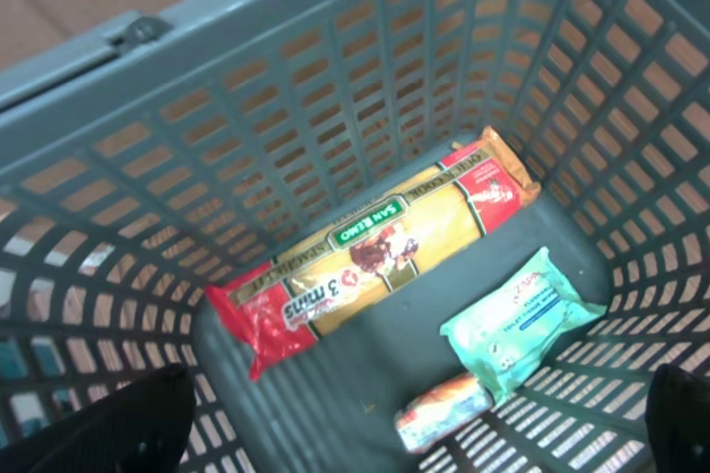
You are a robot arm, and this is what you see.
* **left or right from the fingertips to the long spaghetti packet at column 282, row 307:** left
* **fingertip-to-green wipes pack at column 505, row 330 distance (millimeters):** 297
* **the long spaghetti packet at column 282, row 307 depth along approach from the fingertips (millimeters):** 233
